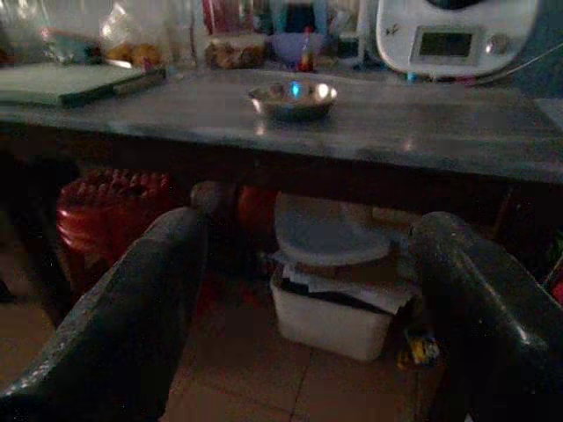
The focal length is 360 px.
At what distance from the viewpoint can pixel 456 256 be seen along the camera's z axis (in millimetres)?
77

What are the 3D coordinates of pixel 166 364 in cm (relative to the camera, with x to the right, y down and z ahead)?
(-2.3, 3.2, 7.1)

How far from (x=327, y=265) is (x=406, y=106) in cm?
42.0

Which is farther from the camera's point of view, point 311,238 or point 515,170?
point 311,238

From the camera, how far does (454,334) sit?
2.96 inches

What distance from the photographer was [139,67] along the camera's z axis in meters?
0.75

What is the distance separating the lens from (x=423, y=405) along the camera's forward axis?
72.7cm

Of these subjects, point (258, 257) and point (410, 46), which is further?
point (258, 257)

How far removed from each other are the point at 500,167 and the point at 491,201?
44mm

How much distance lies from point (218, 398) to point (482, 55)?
90.9 cm

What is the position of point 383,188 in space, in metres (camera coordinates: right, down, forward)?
(0.123, -0.021, 0.421)

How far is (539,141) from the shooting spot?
1.322ft

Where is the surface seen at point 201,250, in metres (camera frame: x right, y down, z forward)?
(-0.021, 0.011, 0.092)

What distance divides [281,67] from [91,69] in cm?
40.2

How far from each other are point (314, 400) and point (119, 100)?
0.76 meters

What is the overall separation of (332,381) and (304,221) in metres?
0.40

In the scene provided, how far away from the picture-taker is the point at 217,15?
83.3cm

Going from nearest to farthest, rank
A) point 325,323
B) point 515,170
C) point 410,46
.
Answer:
point 515,170 < point 410,46 < point 325,323

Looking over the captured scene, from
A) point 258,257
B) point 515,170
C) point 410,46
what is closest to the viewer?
point 515,170

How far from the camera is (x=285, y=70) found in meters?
0.78

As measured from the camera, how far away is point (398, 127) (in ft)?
1.47

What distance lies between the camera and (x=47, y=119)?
53.5 cm

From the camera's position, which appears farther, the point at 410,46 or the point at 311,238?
the point at 311,238
